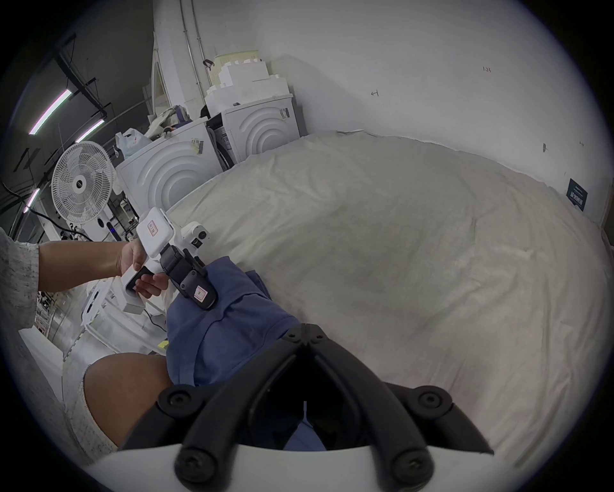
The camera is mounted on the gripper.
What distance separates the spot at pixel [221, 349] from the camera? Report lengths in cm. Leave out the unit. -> 16.9
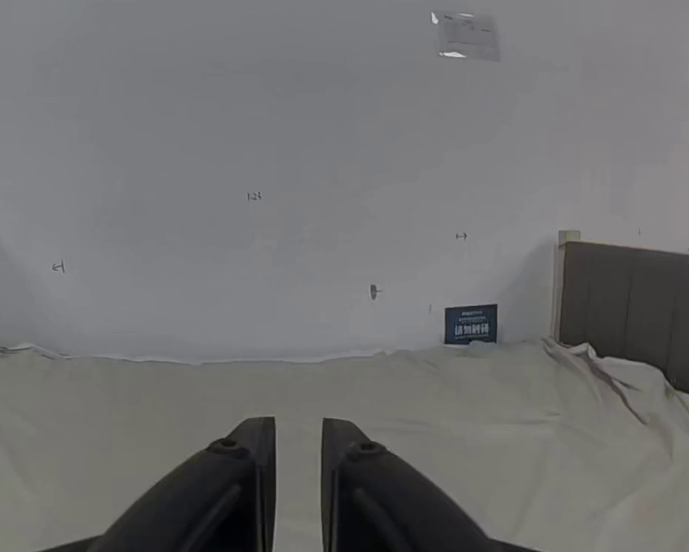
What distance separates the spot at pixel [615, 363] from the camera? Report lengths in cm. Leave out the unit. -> 81.1
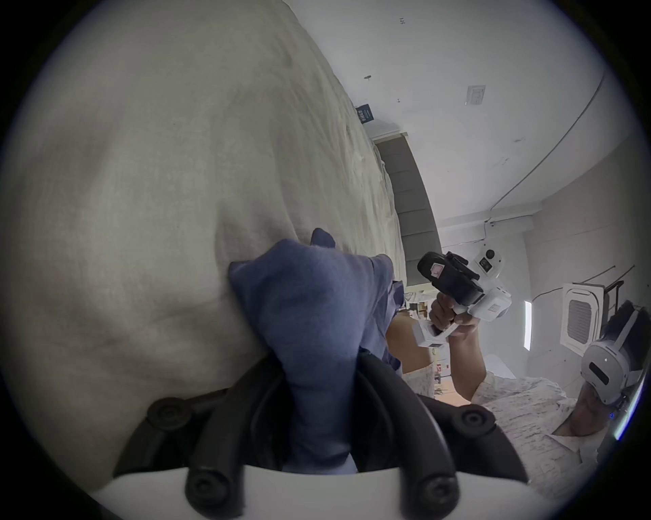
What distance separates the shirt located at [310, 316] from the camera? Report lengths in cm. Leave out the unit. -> 7.7
